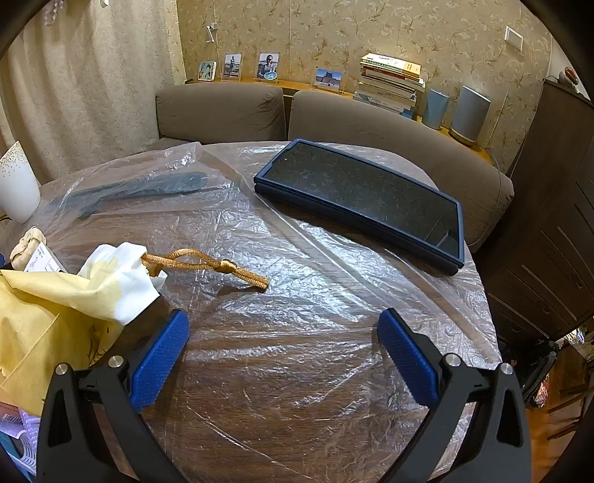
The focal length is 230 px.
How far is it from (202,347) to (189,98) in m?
1.34

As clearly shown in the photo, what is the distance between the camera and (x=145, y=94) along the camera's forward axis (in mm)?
1005

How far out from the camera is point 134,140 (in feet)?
3.70

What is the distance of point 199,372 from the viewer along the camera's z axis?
98 millimetres

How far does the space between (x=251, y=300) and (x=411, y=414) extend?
10.9 centimetres

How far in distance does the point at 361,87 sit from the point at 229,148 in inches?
32.74

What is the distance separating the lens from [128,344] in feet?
0.34

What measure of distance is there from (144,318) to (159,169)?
0.506ft

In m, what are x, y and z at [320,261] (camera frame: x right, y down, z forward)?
(0.020, 0.007, 0.136)

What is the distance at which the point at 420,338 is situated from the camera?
7.9 centimetres

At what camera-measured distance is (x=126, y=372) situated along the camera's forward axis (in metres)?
0.06

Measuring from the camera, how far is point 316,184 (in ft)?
0.51

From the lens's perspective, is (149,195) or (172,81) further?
(172,81)

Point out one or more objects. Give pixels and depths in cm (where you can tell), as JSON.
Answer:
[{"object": "yellow bag", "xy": [56, 308]}, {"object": "dark blue tablet", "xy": [368, 197], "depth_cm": 15.0}, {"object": "dark cabinet", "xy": [557, 208]}, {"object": "tissue wad", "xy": [26, 242]}, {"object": "brown sofa", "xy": [334, 115], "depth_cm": 71.8}]

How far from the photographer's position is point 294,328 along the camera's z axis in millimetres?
113

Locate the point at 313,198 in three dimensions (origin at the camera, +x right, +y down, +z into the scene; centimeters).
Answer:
(1.8, -3.5, 15.0)

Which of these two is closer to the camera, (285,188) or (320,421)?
(320,421)

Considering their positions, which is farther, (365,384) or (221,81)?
(221,81)
